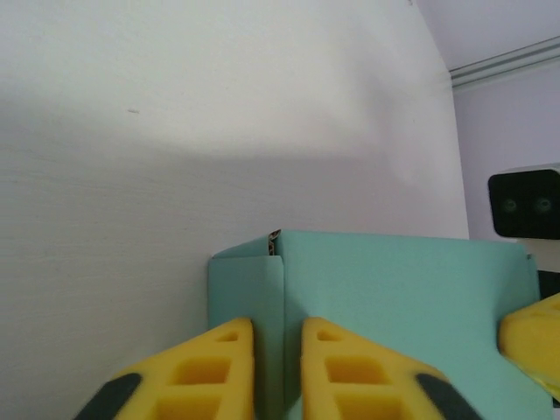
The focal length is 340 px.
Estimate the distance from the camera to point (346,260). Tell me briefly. About 10.2 cm from the camera.
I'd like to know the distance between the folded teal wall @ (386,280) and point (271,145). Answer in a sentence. They're about 8.2 cm apart.
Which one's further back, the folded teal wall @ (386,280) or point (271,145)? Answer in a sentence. It's point (271,145).
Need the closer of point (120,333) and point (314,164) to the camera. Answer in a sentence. Pretty sure it's point (120,333).
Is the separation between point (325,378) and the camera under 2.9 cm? No
